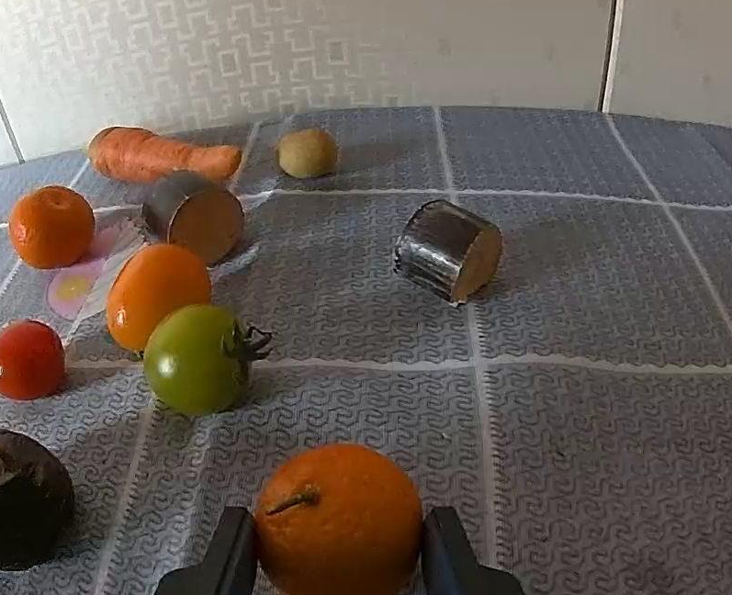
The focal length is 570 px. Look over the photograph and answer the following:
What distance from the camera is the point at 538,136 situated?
0.30 m

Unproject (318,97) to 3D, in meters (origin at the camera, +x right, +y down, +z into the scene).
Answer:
(-0.028, -0.124, 0.334)

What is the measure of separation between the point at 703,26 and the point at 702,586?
0.33 meters

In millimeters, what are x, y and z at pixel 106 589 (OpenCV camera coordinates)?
(-72, 79, 128)

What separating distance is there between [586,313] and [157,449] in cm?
15.6

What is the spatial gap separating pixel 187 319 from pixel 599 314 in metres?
0.14

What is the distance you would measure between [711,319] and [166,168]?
0.26m

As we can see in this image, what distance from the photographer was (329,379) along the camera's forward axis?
0.18m

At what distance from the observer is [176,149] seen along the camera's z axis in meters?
0.27

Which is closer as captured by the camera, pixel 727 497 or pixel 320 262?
pixel 727 497

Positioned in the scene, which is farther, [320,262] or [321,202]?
[321,202]

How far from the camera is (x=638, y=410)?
0.16 m

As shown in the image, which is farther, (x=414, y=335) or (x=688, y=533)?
(x=414, y=335)

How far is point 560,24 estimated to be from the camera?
299 millimetres

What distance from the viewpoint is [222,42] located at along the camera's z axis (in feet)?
1.01

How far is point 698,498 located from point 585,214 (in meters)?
0.14

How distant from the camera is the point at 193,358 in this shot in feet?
0.51

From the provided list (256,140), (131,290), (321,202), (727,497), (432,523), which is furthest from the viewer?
(256,140)

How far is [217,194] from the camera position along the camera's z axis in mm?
216

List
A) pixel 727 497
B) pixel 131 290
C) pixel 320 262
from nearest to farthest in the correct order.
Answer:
1. pixel 727 497
2. pixel 131 290
3. pixel 320 262

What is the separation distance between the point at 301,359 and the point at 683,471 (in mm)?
129

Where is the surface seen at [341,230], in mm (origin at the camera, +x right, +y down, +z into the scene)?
(-10, -29, 241)

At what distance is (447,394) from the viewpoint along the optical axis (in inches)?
6.81
